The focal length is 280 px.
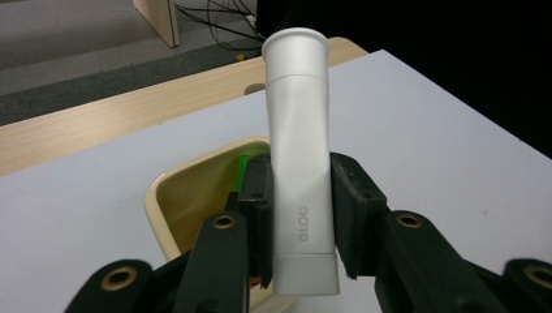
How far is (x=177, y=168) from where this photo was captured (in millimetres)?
152

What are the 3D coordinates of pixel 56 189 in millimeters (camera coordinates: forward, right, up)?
(257, -201, -30)

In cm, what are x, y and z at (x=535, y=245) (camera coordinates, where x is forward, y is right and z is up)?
(27.8, 25.7, -8.8)

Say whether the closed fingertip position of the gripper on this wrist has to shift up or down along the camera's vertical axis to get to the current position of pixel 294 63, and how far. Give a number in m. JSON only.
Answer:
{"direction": "up", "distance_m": 0.037}

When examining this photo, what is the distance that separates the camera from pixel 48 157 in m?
0.301

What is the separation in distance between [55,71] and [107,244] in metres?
1.541

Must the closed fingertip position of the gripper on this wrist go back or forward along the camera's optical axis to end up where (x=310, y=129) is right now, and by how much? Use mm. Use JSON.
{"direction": "back", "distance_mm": 29}

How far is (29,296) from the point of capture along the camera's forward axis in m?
0.202

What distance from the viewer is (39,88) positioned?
50.00 inches

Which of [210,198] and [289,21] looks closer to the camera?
[210,198]

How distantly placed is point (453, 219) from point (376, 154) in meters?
0.103

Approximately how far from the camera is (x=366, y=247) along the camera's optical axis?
0.072 m

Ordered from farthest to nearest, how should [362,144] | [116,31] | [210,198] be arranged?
[116,31]
[362,144]
[210,198]

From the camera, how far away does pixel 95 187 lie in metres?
0.264

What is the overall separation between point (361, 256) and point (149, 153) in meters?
0.273

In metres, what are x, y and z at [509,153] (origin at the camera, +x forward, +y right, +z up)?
(0.361, 0.301, 0.005)

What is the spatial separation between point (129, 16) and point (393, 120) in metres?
1.949

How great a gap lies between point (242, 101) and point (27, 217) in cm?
24.5

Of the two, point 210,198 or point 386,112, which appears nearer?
point 210,198

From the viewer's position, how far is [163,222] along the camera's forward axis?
132 millimetres

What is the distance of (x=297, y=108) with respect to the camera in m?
0.086

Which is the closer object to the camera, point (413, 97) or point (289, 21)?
point (413, 97)

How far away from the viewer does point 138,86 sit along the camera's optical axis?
135.3 centimetres

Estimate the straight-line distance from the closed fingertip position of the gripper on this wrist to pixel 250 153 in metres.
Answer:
0.066

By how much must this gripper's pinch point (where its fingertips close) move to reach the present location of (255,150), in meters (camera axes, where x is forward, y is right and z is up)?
(0.061, -0.022, 0.011)

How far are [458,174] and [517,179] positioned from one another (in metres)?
0.074

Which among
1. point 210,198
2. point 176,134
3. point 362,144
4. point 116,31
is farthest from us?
point 116,31
